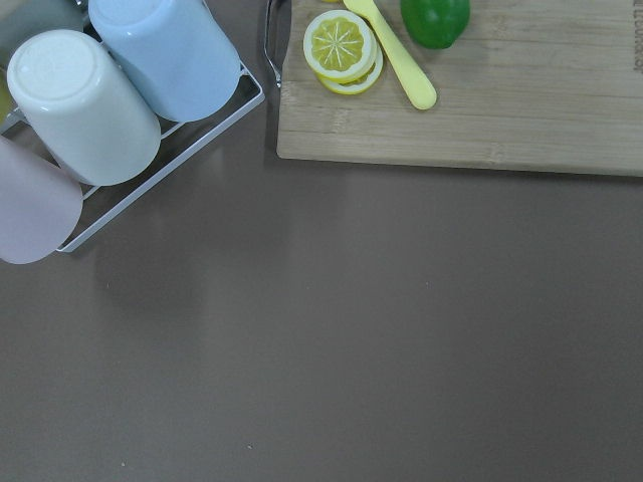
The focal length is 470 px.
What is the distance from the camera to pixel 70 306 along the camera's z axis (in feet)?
1.34

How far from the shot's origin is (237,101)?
1.356 feet

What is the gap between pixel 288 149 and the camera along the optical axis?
400 mm

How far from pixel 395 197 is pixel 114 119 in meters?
0.23

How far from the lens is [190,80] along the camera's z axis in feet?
0.99

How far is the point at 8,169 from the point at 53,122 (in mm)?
42

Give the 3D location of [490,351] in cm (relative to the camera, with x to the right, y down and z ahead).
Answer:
(14.1, 9.1, 39.1)

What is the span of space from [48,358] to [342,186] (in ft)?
0.97

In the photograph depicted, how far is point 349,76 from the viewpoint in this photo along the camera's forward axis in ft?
1.26

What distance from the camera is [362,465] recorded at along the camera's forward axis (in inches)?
15.23

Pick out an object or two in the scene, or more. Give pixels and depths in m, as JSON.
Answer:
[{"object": "cup rack", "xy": [179, 153], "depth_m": 0.412}]

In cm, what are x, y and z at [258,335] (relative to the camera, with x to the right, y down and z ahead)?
(-5.4, 7.9, 39.9)

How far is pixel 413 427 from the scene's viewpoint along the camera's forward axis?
38.8cm

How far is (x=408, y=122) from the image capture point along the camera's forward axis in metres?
0.40

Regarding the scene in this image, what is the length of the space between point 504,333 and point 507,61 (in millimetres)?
231
